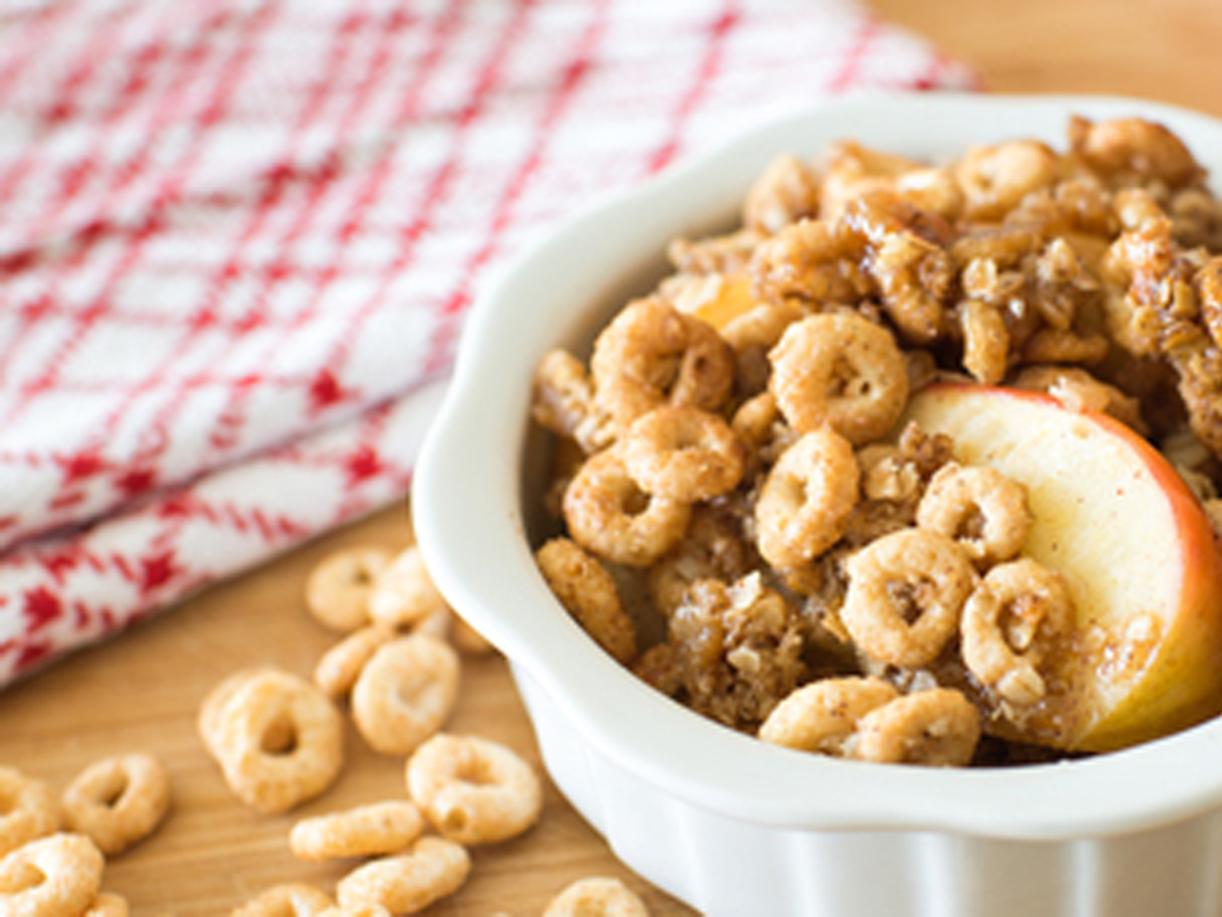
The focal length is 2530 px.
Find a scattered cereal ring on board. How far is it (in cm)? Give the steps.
Pixel: (276, 739)
Edges: (229, 680), (318, 794)
Size in pixels = sqrt((318 - 229)^2 + (794 - 680)^2) = 145 px
Actual size ≈ 1.5 cm
Depth = focal length * actual size / size in pixels = 2530 * 1.5 / 145 = 26.2 cm
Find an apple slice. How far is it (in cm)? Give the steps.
Pixel: (1107, 559)
Edges: (1009, 389), (1198, 719)
Size in pixels = sqrt((1198 - 1009)^2 + (719 - 389)^2) = 380 px
Actual size ≈ 3.4 cm
Depth = focal length * actual size / size in pixels = 2530 * 3.4 / 380 = 22.6 cm
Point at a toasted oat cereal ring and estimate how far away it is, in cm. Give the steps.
Pixel: (658, 362)
Edges: (589, 366), (733, 358)
Size in pixels = sqrt((733 - 589)^2 + (366 - 358)^2) = 144 px
Actual size ≈ 1.4 cm
Depth = focal length * actual size / size in pixels = 2530 * 1.4 / 144 = 24.6 cm
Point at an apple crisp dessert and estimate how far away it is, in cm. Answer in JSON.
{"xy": [988, 449], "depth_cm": 24.1}
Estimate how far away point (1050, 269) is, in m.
0.246
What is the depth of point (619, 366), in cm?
24.9
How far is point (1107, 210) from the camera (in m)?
0.259
